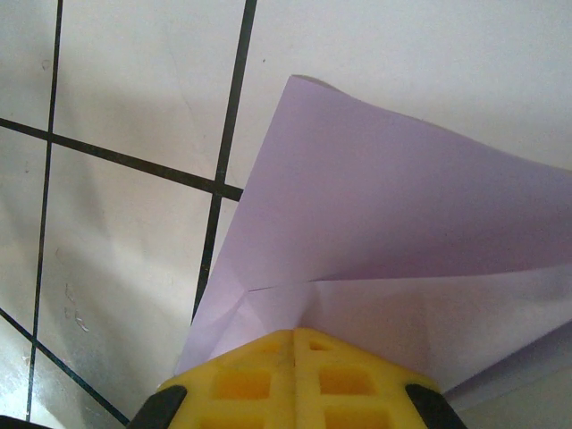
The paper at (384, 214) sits 8 centimetres from the camera.
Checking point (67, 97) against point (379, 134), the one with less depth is point (379, 134).
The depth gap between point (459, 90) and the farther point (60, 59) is 7 centimetres.
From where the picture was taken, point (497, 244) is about 7 centimetres away.
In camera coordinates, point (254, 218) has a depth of 10 centimetres.
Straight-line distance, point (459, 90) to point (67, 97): 15 centimetres.
